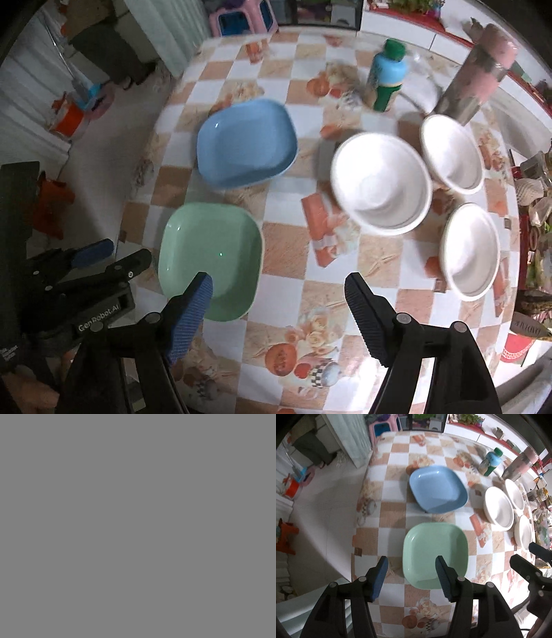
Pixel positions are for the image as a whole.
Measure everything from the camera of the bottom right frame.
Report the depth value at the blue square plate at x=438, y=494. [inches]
It's about 10.3 in away.

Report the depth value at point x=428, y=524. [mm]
I'd estimate 218 mm.

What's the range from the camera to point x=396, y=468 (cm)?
Close to 27.2 cm.

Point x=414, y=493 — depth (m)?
Point x=414, y=493 sits about 0.235 m away.

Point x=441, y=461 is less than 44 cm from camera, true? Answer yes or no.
Yes

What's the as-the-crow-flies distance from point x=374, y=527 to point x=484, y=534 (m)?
About 0.293 m, straight-line.

